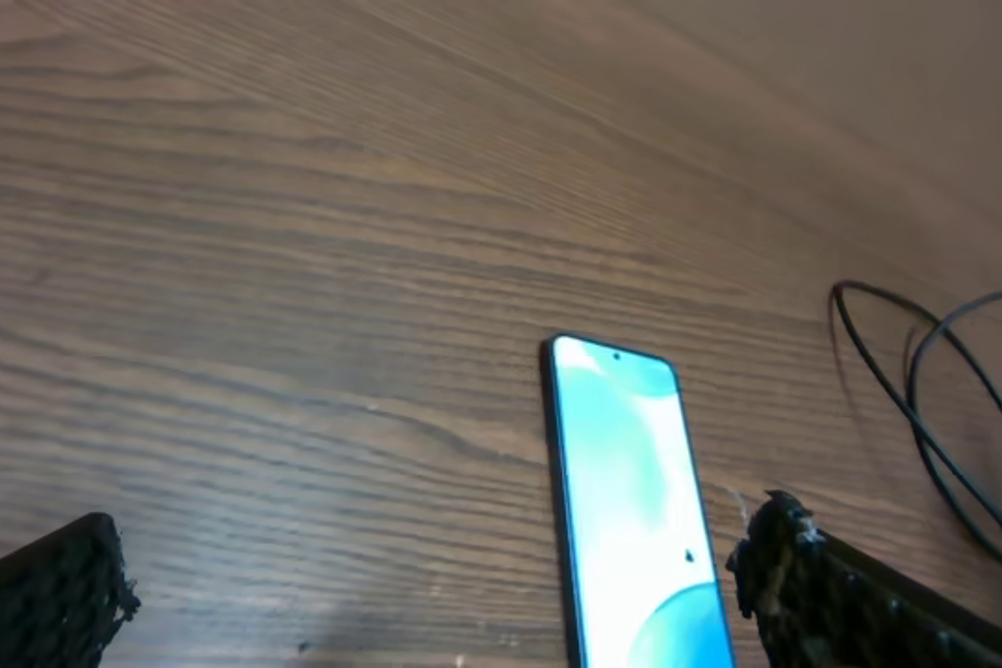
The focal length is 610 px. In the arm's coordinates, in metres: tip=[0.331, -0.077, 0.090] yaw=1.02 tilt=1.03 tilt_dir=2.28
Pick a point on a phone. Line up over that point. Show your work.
Phone: pixel (629, 501)
Where the gripper would land: (252, 600)
Gap right in the picture: about 0.145 m
Gap up in the picture: about 0.045 m
Picture right, in the arm's axes = (cos(yaw), sin(yaw)) = (cos(1.02), sin(1.02)) = (0.523, 0.852)
Picture up, in the arm's axes = (-sin(yaw), cos(yaw)) = (-0.852, 0.523)
Move = gap right * picture right + gap up * picture up = 0.145 * (0.523, 0.852) + 0.045 * (-0.852, 0.523) = (0.037, 0.147) m
Target = tip + move = (0.331, -0.077) + (0.037, 0.147) = (0.368, 0.070) m
Length of the move = sqrt(0.037^2 + 0.147^2) = 0.152 m
Lined up already (within 0.02 m)? 0.152 >= 0.02, so no
